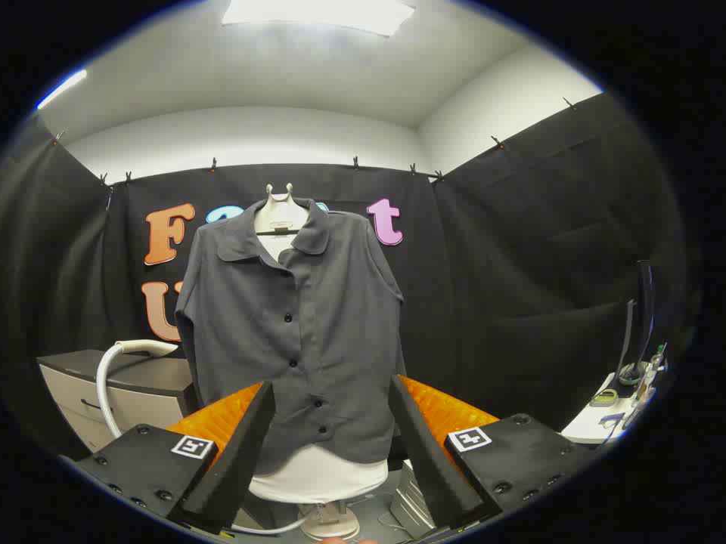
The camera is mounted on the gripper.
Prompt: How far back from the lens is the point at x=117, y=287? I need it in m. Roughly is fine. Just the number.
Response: 0.80

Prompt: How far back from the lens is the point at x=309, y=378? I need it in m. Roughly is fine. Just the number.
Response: 0.41

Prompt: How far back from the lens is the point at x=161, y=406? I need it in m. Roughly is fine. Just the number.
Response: 0.29

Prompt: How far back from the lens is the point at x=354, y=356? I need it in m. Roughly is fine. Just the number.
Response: 0.45

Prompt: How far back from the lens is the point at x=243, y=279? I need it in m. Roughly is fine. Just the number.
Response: 0.44

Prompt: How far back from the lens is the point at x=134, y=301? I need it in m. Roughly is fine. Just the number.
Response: 0.86

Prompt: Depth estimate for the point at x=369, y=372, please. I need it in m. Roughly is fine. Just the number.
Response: 0.44

